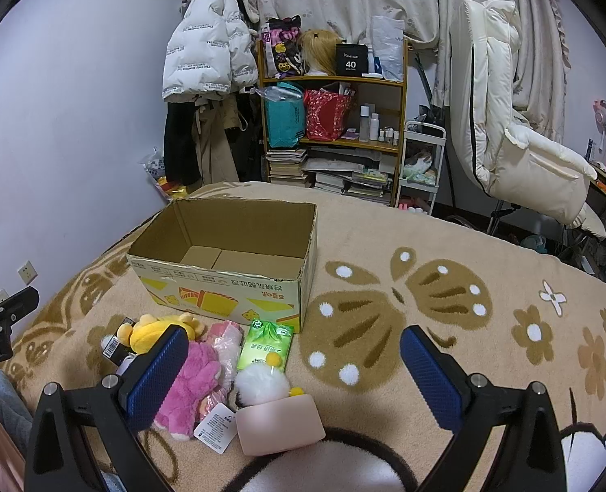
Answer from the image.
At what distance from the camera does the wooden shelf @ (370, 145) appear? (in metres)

1.092 metres.

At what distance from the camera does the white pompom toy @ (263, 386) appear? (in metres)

0.221 metres.

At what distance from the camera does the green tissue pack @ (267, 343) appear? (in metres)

0.275 metres.

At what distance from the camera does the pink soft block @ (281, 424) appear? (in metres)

0.185 metres.

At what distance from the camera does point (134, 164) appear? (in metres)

1.072 metres.

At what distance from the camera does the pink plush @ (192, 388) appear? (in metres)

0.205 metres.

